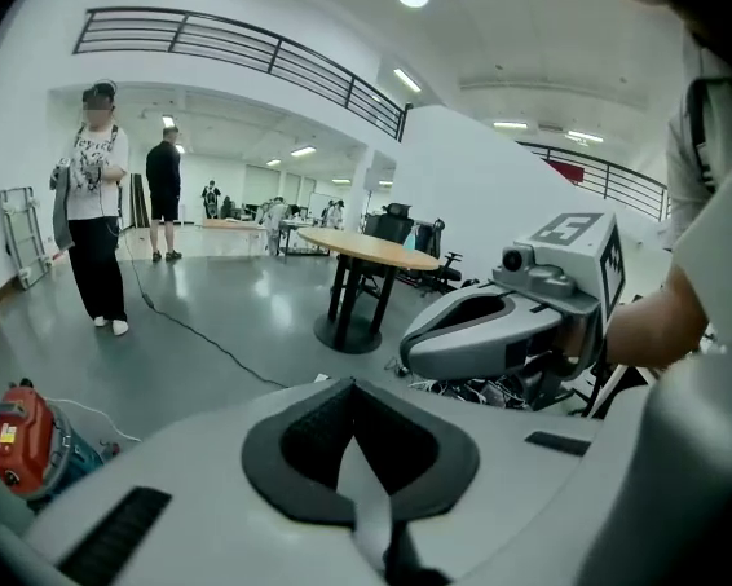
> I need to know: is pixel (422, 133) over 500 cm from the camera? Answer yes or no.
No.
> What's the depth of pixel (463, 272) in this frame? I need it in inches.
126.8 in.
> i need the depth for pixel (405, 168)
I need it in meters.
3.743 m.
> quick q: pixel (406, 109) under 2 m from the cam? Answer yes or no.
No.
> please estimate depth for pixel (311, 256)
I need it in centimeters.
366.4 cm.
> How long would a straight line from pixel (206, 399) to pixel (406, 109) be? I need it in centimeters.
583.9 cm.
